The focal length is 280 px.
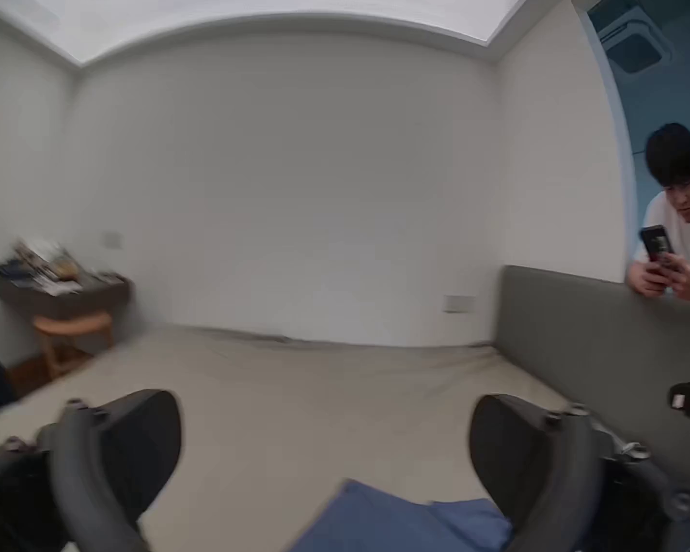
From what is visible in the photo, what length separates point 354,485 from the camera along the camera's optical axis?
1.840 feet

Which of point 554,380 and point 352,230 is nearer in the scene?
point 554,380

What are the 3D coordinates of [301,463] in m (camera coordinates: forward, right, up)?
(0.632, -0.111, -0.511)

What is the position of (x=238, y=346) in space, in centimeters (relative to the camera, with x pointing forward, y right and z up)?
(141.2, -57.9, -39.3)

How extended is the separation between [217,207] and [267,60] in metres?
0.979

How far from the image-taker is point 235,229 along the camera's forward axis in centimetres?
141.1

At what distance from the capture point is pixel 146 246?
1388 millimetres

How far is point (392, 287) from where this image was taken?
4.891 ft

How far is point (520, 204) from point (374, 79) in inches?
43.90

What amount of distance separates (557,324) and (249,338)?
5.091ft

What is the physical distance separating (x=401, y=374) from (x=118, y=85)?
267.2 cm

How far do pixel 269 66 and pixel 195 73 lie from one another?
51.5 centimetres

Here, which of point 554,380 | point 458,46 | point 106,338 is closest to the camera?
point 554,380

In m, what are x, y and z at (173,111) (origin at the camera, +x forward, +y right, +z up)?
(1.298, -1.073, 1.028)

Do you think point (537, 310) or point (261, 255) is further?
point (261, 255)

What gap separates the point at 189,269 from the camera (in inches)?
55.88

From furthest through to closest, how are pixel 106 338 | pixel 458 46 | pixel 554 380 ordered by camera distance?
pixel 458 46
pixel 106 338
pixel 554 380

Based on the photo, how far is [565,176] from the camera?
0.949 m

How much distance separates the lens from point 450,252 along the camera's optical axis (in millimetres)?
1487

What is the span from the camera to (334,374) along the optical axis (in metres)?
1.192

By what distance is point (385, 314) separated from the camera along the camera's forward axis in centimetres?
150.4

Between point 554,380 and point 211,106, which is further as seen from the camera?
point 211,106

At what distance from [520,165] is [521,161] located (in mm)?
23
